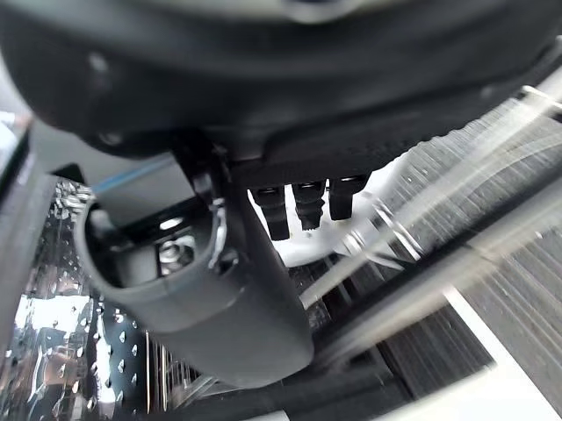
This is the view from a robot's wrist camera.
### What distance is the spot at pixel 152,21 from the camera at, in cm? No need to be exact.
4 centimetres.

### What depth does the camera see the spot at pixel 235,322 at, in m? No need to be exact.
0.07 metres.

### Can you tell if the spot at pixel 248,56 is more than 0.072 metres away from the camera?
No.

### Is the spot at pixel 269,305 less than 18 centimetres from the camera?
Yes.

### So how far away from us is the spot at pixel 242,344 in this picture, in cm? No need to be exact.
7 centimetres.

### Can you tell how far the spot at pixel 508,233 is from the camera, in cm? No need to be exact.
17 centimetres.

